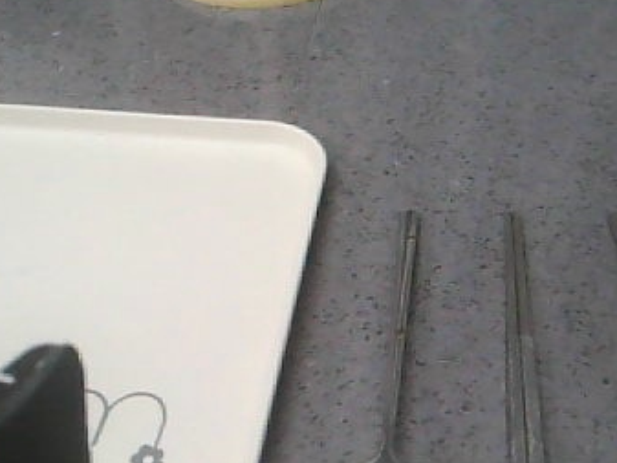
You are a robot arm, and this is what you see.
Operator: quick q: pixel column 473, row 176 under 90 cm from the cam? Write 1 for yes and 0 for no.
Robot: 1
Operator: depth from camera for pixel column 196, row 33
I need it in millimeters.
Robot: 539
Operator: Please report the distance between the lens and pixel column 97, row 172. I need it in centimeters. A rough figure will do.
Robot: 44
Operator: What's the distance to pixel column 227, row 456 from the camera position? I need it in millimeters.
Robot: 327
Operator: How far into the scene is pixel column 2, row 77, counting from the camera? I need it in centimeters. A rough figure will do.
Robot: 51
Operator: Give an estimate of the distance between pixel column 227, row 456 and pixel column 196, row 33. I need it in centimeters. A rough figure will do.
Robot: 29
